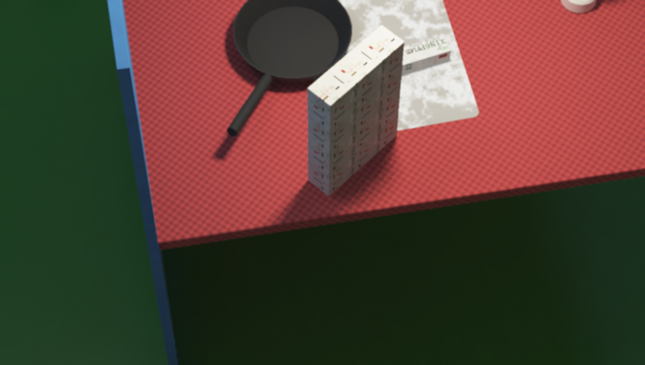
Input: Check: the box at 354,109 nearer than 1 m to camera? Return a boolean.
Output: False
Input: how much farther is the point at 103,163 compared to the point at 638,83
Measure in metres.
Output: 0.63
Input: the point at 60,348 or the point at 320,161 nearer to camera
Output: point at 320,161
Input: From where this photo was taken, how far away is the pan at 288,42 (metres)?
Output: 3.25
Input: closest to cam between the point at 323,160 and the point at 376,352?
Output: point at 323,160
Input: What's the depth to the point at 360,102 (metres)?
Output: 2.89
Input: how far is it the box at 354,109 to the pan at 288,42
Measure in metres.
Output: 0.41
